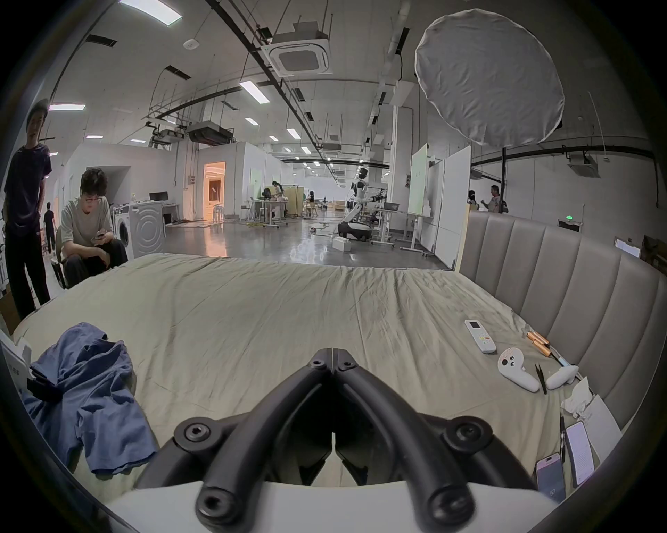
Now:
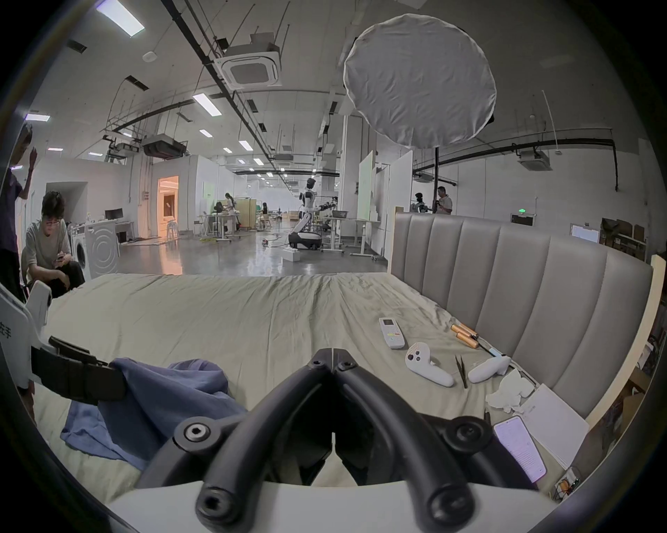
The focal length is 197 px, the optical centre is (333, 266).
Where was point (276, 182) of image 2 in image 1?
[322, 171]
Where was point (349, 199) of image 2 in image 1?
[399, 192]
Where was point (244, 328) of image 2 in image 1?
[330, 324]
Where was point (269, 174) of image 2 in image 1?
[316, 163]
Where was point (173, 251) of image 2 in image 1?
[218, 234]
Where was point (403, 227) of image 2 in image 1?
[478, 226]
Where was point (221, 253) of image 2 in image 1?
[268, 239]
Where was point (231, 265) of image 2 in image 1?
[276, 251]
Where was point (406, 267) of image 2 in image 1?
[479, 269]
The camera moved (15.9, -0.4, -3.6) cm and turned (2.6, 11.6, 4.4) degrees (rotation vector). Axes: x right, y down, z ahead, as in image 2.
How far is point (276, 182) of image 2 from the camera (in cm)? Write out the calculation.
Same point in image 1: (322, 171)
Lens distortion: too large to triangulate
Estimated depth ≈ 641.0 cm
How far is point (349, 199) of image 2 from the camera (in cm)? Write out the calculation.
Same point in image 1: (399, 192)
Lens distortion: too large to triangulate
Estimated depth ≈ 556.0 cm
